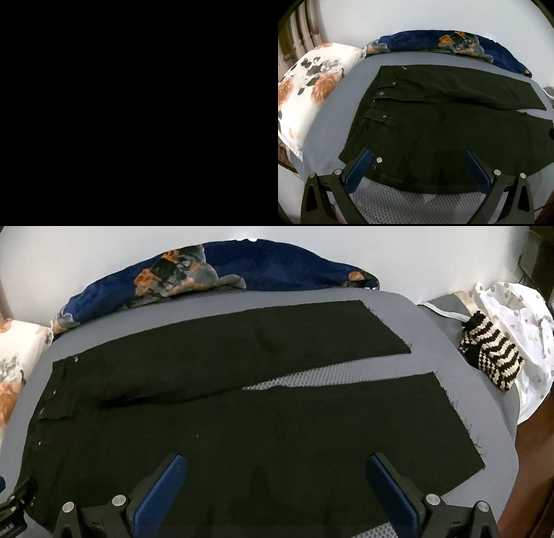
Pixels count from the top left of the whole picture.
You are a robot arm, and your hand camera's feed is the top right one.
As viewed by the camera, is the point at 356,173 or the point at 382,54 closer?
the point at 356,173

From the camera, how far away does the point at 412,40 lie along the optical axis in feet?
1.410

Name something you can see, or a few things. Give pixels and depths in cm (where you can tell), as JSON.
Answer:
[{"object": "metal rivets", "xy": [379, 159], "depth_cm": 18.0}, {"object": "grey mesh-textured bed", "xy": [334, 121]}, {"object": "black pants", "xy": [443, 124], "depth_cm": 22.1}, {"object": "floral pillow", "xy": [307, 89]}]

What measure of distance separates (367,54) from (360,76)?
8.75 inches

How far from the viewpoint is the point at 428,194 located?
140 mm

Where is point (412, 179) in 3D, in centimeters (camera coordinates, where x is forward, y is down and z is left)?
(15.9, 11.3, 0.7)

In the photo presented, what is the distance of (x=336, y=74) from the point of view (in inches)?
13.96

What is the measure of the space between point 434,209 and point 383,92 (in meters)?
0.292

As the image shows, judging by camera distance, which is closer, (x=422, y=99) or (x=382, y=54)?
(x=422, y=99)

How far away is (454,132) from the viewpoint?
209 mm

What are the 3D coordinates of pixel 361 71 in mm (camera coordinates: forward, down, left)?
(397, -172, 230)

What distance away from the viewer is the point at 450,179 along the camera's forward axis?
0.504 ft

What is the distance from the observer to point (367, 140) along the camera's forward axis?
0.672 ft

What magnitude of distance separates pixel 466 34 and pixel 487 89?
1.028 feet

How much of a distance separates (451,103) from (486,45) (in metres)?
0.412

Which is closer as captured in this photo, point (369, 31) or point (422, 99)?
point (422, 99)

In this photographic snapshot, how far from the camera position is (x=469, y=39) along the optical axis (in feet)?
1.253

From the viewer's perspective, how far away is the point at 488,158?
16.7cm
